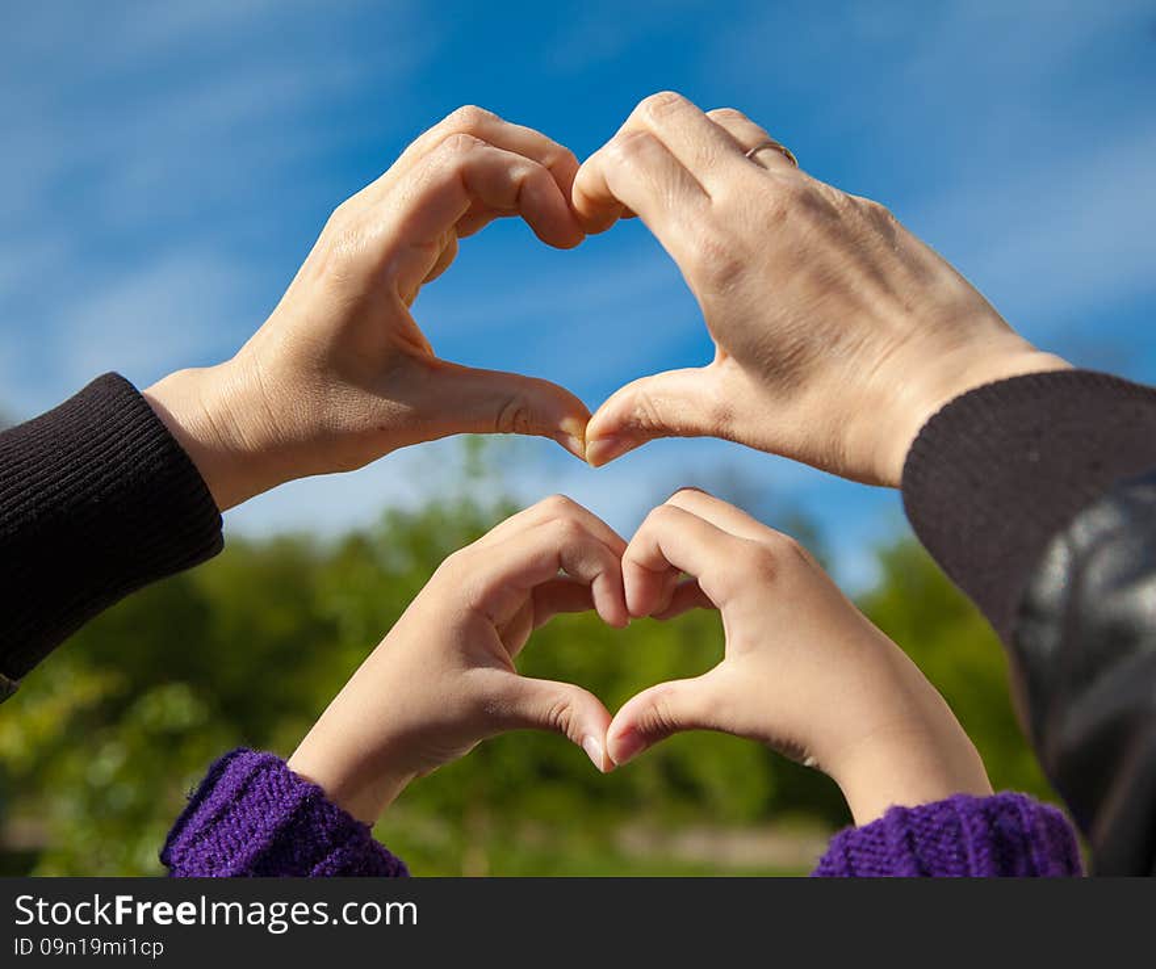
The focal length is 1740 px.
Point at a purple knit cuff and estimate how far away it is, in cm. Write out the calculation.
Location: (958, 842)
Edge pixels: (824, 855), (1073, 834)
Size in the image = √((1073 − 824)² + (855 − 834)²) = 250 px
Physical size ≈ 6.8 cm
Depth = focal length × physical size ÷ size in the image = 1740 × 6.8 ÷ 250 = 47.3 cm
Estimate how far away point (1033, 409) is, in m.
0.448
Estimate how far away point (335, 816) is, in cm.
53.1
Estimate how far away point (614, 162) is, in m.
0.534
